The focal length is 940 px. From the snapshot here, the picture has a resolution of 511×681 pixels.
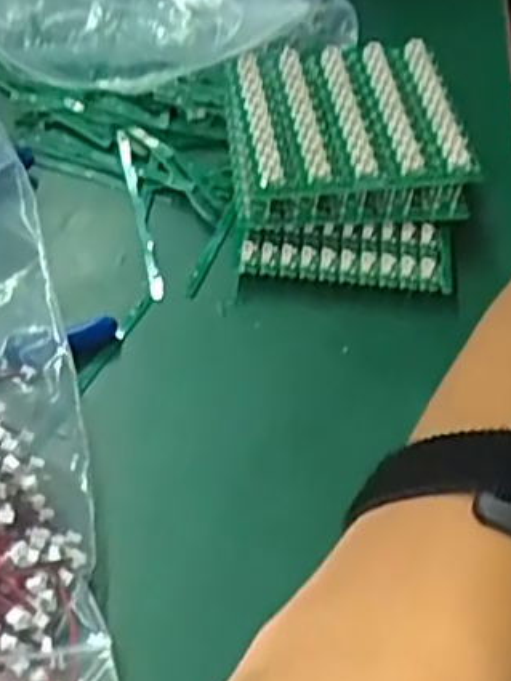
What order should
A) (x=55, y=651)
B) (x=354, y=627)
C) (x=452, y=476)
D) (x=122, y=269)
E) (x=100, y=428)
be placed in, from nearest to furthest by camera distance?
(x=354, y=627)
(x=452, y=476)
(x=55, y=651)
(x=100, y=428)
(x=122, y=269)

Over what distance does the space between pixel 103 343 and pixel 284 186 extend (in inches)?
3.57

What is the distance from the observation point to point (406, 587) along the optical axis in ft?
0.682

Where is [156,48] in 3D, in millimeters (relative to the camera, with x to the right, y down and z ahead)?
(-45, -132, 419)

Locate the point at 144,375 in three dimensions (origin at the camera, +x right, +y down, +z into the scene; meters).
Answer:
(-0.040, 0.013, 0.341)

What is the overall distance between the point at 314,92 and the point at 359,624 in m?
0.247

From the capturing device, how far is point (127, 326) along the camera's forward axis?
354 millimetres

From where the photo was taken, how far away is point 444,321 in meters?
0.360

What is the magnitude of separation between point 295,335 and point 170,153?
0.344ft

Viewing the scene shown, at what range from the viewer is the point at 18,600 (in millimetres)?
267

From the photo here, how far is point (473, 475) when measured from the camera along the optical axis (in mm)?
224

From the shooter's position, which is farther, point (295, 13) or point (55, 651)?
point (295, 13)

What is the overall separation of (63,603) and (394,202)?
7.66 inches

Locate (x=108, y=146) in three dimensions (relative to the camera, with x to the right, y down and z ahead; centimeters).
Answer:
(-6.4, -8.5, 40.5)

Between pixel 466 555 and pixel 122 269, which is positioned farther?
pixel 122 269

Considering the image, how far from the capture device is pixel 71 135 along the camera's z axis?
413 millimetres

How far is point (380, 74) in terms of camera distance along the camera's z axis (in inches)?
15.44

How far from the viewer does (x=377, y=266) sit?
1.172ft

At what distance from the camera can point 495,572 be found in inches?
8.15

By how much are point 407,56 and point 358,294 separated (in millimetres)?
113

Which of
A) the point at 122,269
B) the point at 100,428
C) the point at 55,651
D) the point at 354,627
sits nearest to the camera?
the point at 354,627

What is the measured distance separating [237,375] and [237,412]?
0.016 m

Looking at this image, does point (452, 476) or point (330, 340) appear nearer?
point (452, 476)
